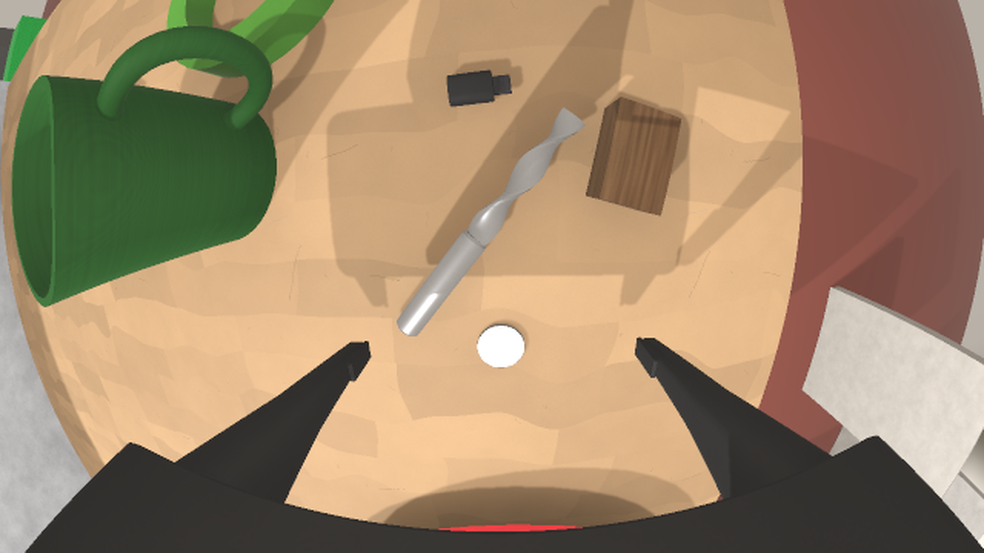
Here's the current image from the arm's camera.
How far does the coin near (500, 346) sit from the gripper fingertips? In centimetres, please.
2.7 cm
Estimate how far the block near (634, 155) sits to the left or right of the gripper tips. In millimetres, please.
47 mm to the right
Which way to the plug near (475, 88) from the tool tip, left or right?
Left
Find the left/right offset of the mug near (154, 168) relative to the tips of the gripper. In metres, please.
0.107 m to the left
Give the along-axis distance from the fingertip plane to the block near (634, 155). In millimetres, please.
6 mm
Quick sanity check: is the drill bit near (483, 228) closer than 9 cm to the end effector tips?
Yes
